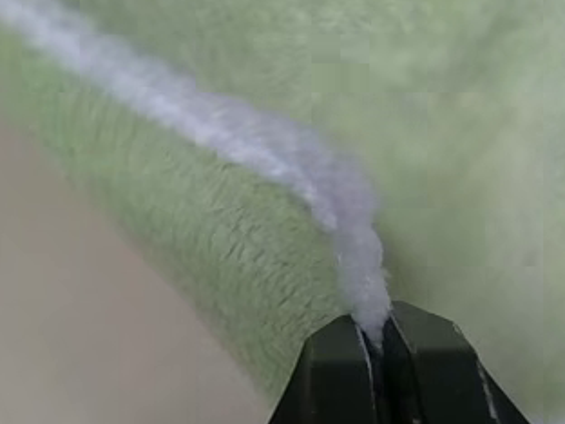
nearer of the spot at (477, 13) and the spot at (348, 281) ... The spot at (348, 281).
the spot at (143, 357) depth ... 14.2 cm.
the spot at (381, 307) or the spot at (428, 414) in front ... The spot at (428, 414).
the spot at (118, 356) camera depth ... 14.5 cm.
